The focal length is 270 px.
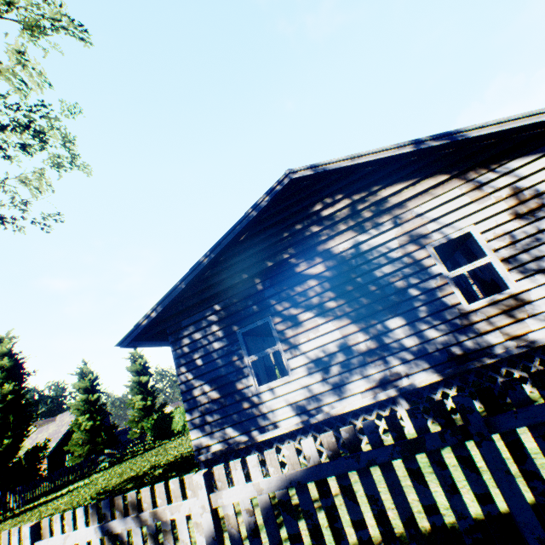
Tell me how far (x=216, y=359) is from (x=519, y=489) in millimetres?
6275

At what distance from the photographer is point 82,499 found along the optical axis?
1222 cm

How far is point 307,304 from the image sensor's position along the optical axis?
6734mm

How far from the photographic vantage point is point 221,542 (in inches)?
98.2

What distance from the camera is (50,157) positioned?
55.5ft

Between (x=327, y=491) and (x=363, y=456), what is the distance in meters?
0.45

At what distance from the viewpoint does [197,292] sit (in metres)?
7.91

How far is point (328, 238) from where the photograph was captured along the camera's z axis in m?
6.94

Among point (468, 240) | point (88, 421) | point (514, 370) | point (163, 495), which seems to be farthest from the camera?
point (88, 421)

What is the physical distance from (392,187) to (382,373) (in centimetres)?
436

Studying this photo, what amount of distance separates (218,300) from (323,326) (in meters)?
2.98

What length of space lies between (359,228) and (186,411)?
6.49 m

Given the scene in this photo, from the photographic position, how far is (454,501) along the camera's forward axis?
203cm

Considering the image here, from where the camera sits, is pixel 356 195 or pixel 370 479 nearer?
pixel 370 479

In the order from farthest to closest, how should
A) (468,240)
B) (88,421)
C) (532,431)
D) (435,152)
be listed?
(88,421)
(468,240)
(435,152)
(532,431)

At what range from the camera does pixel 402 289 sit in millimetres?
6090

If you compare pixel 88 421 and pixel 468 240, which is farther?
pixel 88 421

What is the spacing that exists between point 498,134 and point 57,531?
32.7 feet

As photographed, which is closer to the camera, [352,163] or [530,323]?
[530,323]

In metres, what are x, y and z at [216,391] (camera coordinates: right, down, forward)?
(-1.44, 3.06, 7.02)

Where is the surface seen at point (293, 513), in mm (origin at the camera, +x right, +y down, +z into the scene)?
(182, 2102, 2373)

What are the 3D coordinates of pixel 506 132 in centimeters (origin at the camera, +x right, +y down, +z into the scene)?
(508, -305, 593)

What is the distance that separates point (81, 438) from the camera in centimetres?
2695
